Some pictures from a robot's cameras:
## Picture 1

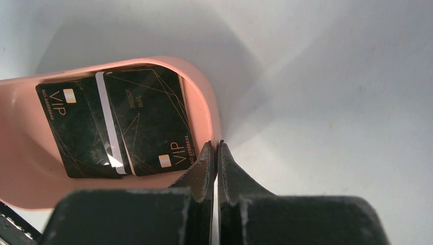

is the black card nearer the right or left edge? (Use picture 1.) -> Left.
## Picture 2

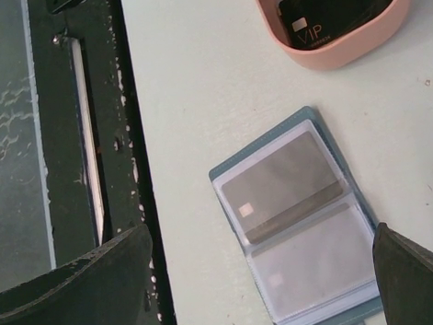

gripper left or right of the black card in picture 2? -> Left.
